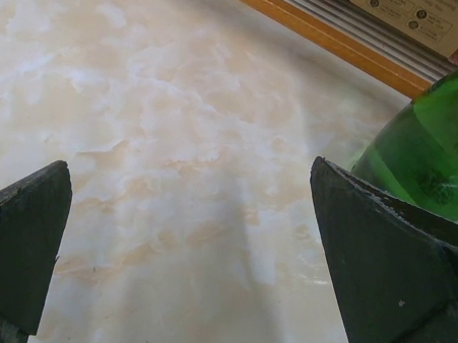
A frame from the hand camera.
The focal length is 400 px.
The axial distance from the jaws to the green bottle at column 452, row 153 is 0.7 centimetres.
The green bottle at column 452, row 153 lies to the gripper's right.
